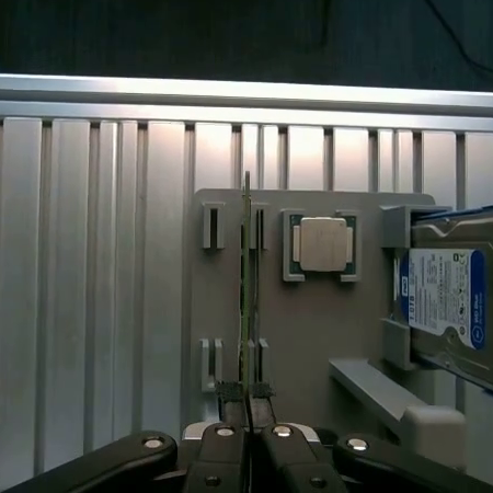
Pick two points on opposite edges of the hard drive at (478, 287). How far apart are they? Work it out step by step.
Actual span ≈ 10.3 cm
Edge pixels: (478, 211), (480, 386)
Span in the image = sqrt((480 - 478)^2 + (386 - 211)^2) = 175 px
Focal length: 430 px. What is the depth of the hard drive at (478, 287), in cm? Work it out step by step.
Distance = focal length * actual span / span in the image = 430 * 10.3 / 175 = 25.3 cm
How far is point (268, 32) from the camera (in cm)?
125.8
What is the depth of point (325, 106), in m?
0.38
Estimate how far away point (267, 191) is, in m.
0.36
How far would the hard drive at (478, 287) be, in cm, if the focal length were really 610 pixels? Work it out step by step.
Distance = focal length * actual span / span in the image = 610 * 10.3 / 175 = 35.9 cm
